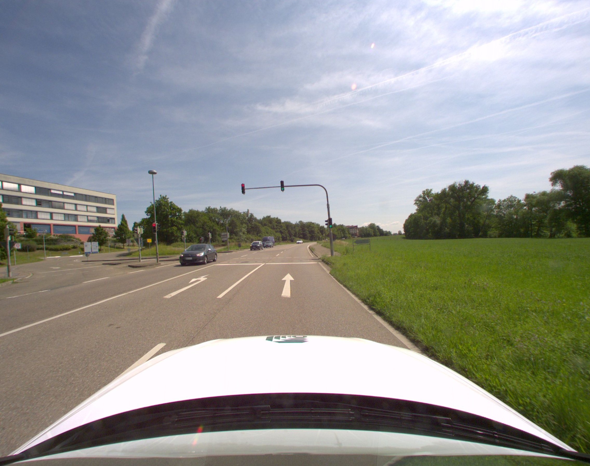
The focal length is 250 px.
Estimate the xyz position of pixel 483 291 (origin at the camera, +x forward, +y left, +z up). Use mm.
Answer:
(5245, -3770, -1162)

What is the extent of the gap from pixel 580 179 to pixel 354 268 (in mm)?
91162

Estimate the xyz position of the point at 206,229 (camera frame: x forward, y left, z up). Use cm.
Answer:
(6678, 2414, 96)

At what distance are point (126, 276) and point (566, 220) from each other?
4097 inches

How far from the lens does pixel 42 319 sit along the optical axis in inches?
193

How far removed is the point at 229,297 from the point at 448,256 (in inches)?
622

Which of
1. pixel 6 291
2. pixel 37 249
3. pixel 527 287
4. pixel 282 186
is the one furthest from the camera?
pixel 37 249

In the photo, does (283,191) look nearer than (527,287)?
No

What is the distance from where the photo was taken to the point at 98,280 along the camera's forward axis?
10877mm

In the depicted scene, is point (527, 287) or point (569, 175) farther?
point (569, 175)

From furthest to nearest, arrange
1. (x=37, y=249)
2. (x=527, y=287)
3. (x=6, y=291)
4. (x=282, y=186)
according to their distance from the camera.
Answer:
(x=37, y=249) → (x=282, y=186) → (x=6, y=291) → (x=527, y=287)

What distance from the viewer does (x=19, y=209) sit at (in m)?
74.1

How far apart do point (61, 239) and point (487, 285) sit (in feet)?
334

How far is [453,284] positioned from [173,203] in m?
65.7

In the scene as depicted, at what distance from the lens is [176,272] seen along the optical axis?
13.0m

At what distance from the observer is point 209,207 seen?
76419 mm

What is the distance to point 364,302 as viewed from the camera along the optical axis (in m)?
6.08

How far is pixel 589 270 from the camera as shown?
29.8 feet

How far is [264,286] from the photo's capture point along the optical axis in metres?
8.33

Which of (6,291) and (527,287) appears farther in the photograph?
(6,291)

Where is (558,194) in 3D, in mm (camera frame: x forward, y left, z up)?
(73077, -71989, 10436)

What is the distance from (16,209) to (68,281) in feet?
324

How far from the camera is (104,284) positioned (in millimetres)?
9627
